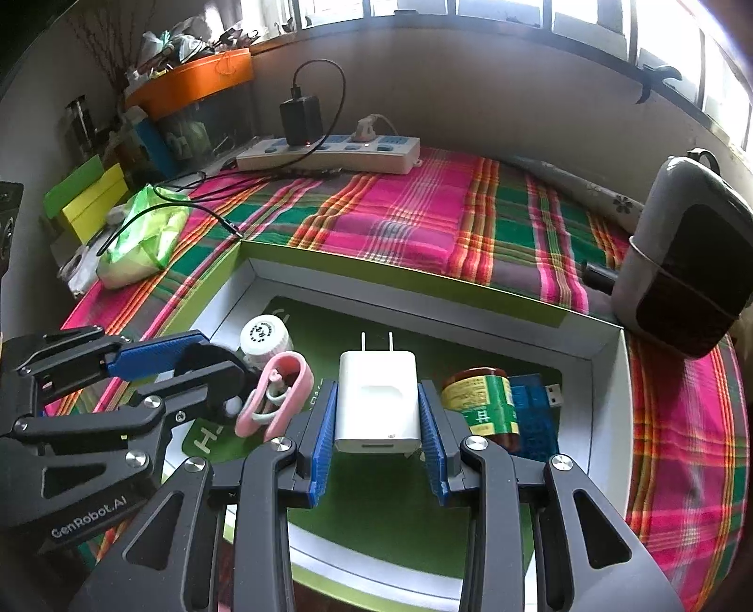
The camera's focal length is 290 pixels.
The z-distance from the camera to the can is 0.104 metres.
Of the pair the plaid cloth and the shallow cardboard tray, the one farther out is the plaid cloth.
The real-world width of the smooth white charger is close to 0.031 metres.
